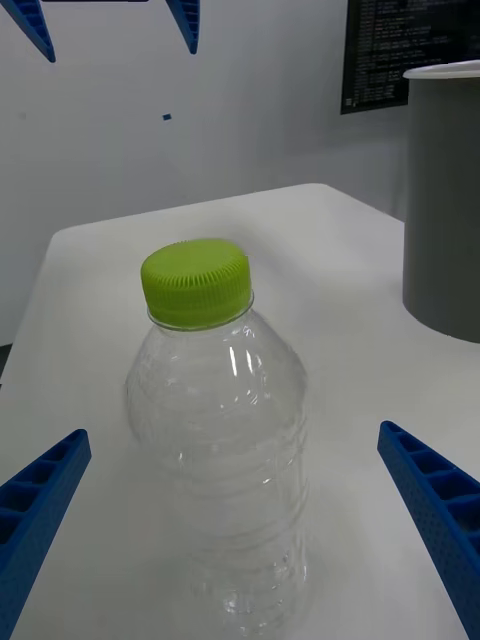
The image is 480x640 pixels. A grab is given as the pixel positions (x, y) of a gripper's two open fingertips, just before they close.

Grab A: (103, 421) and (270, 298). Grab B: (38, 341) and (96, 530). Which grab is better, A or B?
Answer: A

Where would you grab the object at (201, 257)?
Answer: [[86, 419], [321, 314]]

